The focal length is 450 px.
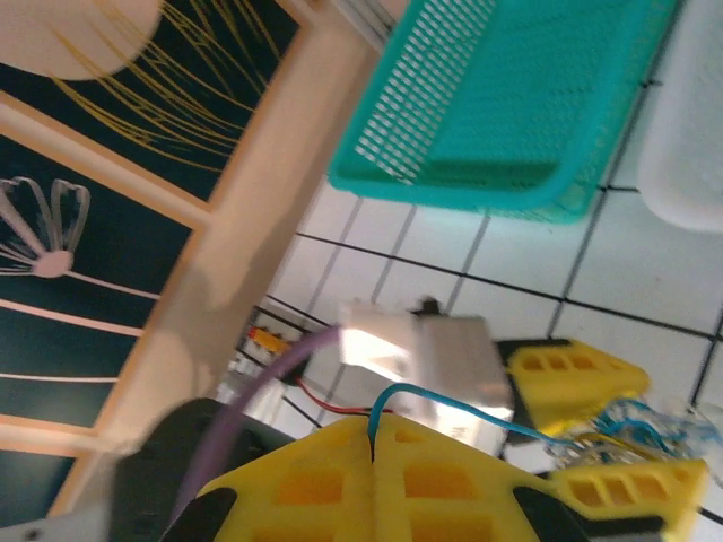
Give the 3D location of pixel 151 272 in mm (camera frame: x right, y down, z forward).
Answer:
(-290, -4, 616)

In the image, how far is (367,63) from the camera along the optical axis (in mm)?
762

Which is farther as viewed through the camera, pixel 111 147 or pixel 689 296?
pixel 111 147

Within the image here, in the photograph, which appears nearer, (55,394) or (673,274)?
(673,274)

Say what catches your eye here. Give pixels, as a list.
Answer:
- blue cable [447,401]

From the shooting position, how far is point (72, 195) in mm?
541

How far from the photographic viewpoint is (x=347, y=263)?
1.810 feet

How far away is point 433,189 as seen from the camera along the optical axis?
0.345m

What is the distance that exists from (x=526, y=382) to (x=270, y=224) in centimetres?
57.2

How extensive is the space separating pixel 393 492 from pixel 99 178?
2.018ft

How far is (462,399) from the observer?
0.451ft

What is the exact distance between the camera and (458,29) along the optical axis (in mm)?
504

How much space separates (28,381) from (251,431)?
54.1 cm

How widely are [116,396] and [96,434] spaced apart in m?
0.057

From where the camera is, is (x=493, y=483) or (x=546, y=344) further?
(x=546, y=344)

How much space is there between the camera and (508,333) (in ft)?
1.220

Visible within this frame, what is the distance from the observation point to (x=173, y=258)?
2.067 ft

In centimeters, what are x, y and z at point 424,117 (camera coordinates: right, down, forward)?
(7.1, -17.7, 49.9)
